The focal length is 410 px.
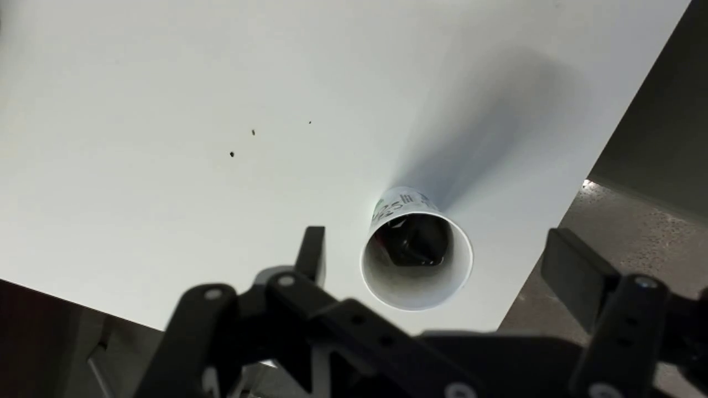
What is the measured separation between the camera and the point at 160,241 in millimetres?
438

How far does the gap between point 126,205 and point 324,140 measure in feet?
0.726

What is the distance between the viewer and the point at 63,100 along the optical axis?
1.291 ft

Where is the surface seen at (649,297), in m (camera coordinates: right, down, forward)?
(0.077, 0.025, 0.106)

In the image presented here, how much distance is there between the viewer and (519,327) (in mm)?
1371

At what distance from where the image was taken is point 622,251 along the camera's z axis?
1305mm

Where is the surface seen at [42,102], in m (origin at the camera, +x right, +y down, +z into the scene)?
(-0.305, -0.095, 0.394)

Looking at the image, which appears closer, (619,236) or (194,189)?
(194,189)

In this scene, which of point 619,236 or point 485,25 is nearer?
point 485,25

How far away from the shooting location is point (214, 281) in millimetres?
452

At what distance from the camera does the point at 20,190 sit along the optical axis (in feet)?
1.394

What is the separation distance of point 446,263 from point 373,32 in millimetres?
218

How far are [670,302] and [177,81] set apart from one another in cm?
40.1

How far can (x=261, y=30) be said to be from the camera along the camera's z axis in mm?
371

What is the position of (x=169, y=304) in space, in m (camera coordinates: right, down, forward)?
(-0.213, 0.119, 0.463)

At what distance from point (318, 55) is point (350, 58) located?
1.18 inches

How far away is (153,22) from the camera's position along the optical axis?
36.9cm

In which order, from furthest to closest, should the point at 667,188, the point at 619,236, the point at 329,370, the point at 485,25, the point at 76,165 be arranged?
the point at 619,236 > the point at 667,188 > the point at 76,165 > the point at 485,25 > the point at 329,370

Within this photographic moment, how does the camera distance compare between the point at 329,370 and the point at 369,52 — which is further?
the point at 369,52

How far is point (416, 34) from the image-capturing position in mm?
372

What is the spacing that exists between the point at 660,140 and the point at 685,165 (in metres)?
0.048

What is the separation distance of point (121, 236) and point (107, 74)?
16.9cm

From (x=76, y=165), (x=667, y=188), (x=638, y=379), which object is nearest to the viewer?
(x=638, y=379)
